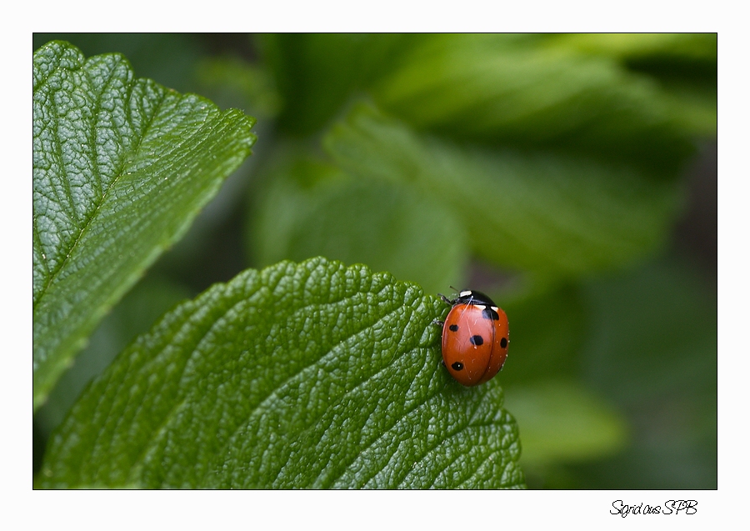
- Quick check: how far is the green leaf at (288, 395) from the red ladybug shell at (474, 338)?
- 1.5 centimeters.
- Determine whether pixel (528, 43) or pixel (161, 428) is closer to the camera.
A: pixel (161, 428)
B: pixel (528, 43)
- A
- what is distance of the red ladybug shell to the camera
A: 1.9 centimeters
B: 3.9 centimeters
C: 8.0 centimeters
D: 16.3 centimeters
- C
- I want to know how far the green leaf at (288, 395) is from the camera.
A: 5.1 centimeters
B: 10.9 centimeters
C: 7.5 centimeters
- C
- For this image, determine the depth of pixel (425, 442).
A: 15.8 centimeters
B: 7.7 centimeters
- B
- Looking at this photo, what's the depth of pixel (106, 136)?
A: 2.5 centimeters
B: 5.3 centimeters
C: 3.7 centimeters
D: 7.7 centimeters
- D
